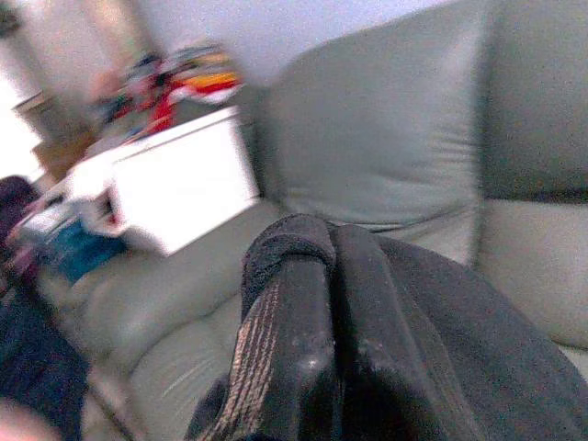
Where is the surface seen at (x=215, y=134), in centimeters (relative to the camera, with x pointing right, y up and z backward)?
(-23.4, 24.8, -108.1)

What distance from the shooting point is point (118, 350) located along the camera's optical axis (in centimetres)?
84.6

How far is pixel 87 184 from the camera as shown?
2.874 ft

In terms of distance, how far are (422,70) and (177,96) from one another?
912mm

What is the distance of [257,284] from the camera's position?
7.5 centimetres

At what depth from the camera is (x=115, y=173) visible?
2.953 ft

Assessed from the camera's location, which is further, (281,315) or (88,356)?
(88,356)

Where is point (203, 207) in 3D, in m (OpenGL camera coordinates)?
(-0.264, 0.033, -1.060)

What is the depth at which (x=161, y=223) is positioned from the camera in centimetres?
97.7

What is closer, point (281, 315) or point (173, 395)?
point (281, 315)

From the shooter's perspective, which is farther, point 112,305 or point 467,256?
point 112,305

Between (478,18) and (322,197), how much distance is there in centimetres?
45.4

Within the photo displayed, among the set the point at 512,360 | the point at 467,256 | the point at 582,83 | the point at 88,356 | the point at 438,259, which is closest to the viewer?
the point at 512,360

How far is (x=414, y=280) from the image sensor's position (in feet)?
0.40

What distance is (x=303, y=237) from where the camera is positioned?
0.08 meters

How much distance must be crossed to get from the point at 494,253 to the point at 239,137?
782mm

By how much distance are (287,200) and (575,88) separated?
603 mm

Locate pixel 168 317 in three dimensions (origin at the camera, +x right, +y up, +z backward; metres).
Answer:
(-0.310, -0.242, -0.899)

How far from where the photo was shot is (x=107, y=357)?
0.84 metres

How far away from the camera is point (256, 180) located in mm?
1103

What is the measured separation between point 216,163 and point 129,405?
650 millimetres

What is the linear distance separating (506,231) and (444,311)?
0.65 metres

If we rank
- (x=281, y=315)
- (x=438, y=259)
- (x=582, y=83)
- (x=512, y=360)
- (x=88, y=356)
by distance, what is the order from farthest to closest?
(x=88, y=356) > (x=582, y=83) > (x=438, y=259) > (x=512, y=360) > (x=281, y=315)
